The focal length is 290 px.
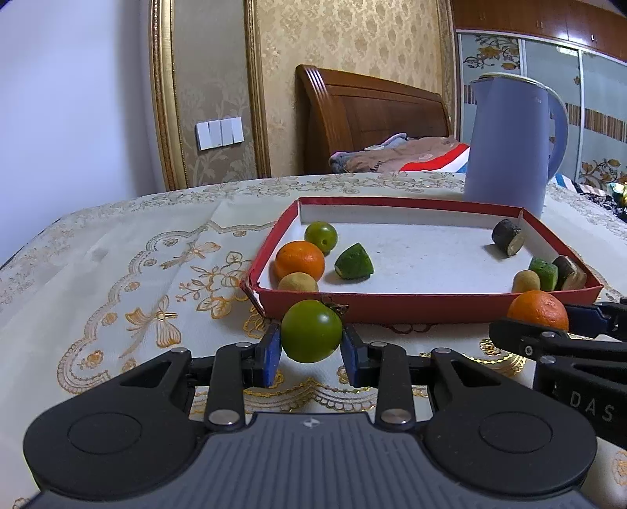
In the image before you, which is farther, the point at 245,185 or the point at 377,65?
the point at 377,65

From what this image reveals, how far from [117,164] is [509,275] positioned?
97.3cm

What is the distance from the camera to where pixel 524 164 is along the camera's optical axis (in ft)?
1.10

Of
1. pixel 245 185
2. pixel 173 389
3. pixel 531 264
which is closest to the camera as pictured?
pixel 173 389

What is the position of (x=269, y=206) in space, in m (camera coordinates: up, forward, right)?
(0.085, 0.451, -0.064)

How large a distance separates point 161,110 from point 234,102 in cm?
26.9

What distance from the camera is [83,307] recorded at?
0.24 metres

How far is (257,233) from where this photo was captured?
368mm

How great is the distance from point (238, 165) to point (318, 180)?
507mm

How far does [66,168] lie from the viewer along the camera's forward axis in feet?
1.93

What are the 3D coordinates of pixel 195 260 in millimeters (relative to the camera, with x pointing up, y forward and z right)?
(-1, 301, -125)

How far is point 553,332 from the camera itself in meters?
0.10

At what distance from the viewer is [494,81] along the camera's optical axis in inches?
12.13

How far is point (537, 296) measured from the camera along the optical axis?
132 mm

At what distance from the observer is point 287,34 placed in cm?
95.4

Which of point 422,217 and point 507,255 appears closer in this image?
point 507,255

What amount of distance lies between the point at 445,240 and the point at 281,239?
19.0 centimetres

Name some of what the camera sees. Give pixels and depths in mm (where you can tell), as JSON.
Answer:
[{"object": "green cucumber wedge", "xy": [355, 262], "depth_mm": 253}, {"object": "embroidered tablecloth", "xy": [118, 274], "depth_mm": 291}, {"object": "red tray", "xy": [431, 307], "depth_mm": 193}, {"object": "small green tomato", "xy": [321, 236]}, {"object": "tan round fruit", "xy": [298, 282], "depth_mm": 219}]
